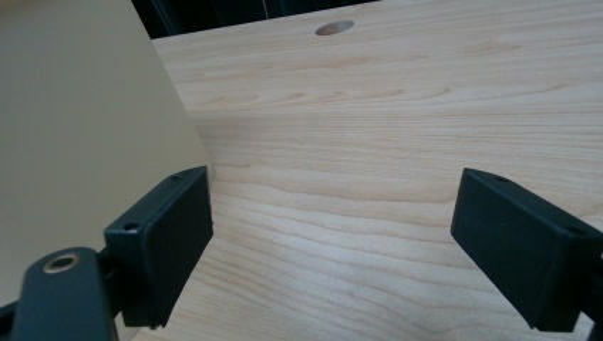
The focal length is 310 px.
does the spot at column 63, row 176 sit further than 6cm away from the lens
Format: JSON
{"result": true}
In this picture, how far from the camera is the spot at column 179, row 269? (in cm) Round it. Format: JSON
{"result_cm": 8}
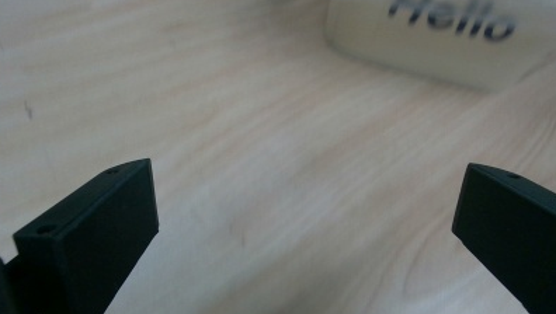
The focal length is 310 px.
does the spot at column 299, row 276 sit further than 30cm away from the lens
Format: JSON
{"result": false}
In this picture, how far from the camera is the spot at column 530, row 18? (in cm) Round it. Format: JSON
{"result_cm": 17}
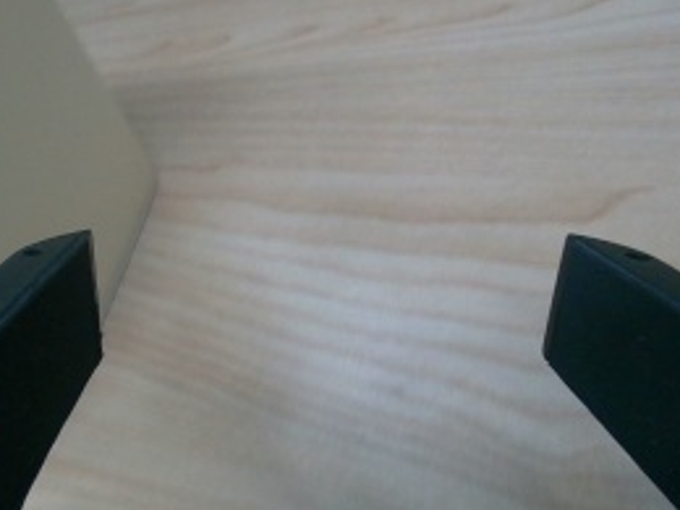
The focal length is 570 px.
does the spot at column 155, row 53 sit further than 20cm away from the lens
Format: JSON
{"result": true}
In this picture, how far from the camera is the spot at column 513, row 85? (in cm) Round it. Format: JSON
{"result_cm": 19}
